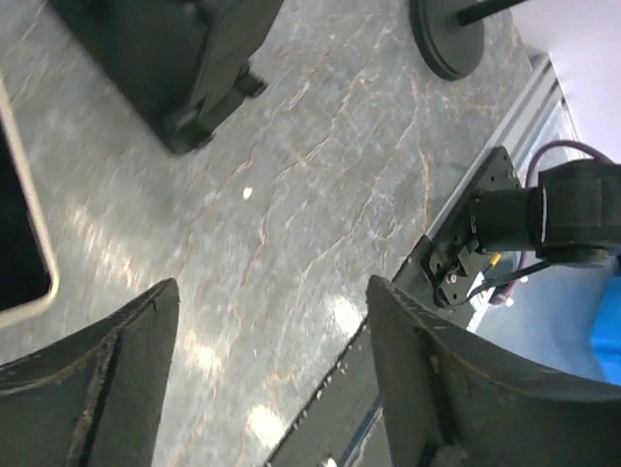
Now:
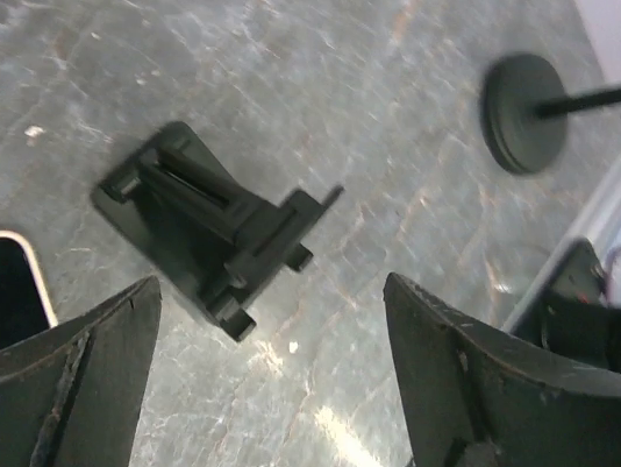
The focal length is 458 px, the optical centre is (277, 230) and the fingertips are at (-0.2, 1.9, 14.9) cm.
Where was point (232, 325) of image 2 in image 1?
[188, 132]
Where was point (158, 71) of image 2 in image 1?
out of view
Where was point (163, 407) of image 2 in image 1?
[117, 230]
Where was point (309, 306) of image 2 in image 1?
[262, 157]
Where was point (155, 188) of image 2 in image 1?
out of view
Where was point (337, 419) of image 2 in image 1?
[291, 274]
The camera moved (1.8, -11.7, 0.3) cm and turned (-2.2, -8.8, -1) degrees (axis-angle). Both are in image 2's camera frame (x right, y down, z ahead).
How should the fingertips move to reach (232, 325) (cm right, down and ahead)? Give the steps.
In image 1: (188, 132)
Lens distortion: small
Without the rotation = (188, 132) rotated by (2.2, 8.8, 1) degrees = (261, 114)
Parallax in y = 114 - 325 = -211 px
Pixels from centre = 114 - 230 = -116 px
Depth = (focal length * move down - pixels from centre * move ahead) / parallax = (458 * (-11.7) - (-116) * 0.3) / (-211) = (-5358.6 - (-34.8)) / (-211) = -5323.8 / (-211) = 25.2 cm
Right of the camera = (x - centre x) * depth / focal length = (232 - 277) * 25.2 / 458 = -2.5 cm
Down from the camera = (y - centre y) * depth / focal length = (325 - 230) * 25.2 / 458 = 5.2 cm
Offset = (right, down, depth) - fingertips = (-2.5, 5.2, 25.2) - (-0.2, 1.9, 14.9) = (-2.3, 3.3, 10.3) cm
Would closing now pinch that exact spot? no
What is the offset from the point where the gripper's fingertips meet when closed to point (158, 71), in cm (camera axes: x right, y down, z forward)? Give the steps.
In image 1: out of view, so can't triangulate
Estimated depth: about 26.5 cm
Right of the camera = (x - centre x) * depth / focal length = (158 - 277) * 26.5 / 458 = -6.9 cm
Down from the camera = (y - centre y) * depth / focal length = (71 - 230) * 26.5 / 458 = -9.2 cm
Offset = (right, down, depth) - fingertips = (-6.9, -9.2, 26.5) - (-0.2, 1.9, 14.9) = (-6.7, -11.1, 11.6) cm
Would closing now pinch that exact spot? no
